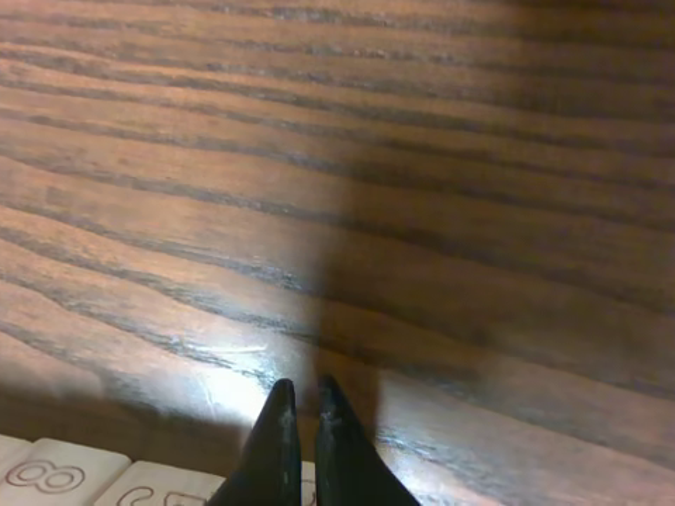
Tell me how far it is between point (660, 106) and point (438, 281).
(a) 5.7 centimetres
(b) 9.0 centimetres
a
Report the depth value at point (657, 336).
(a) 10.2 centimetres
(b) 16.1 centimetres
a
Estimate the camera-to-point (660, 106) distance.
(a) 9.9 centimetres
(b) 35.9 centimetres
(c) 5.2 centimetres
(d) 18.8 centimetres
a
